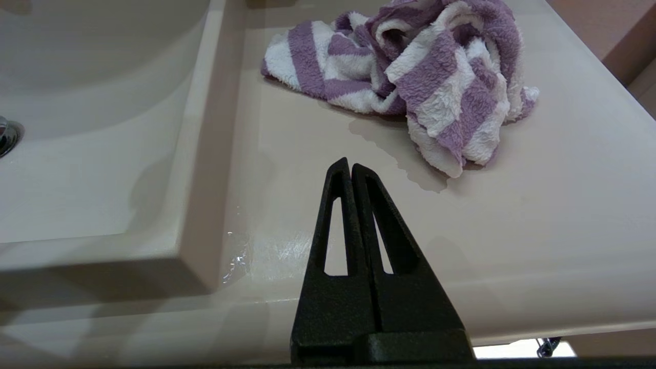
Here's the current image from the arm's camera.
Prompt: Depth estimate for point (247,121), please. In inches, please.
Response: I'd estimate 11.7 in.

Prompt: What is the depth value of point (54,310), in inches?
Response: Roughly 8.3 in from the viewpoint.

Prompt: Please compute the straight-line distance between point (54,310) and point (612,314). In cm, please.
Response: They're about 36.0 cm apart.

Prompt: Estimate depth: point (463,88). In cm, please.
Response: Its depth is about 23.6 cm.

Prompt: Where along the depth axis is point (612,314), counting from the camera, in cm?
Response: About 21.0 cm.

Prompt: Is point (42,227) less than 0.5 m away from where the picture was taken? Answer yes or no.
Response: yes

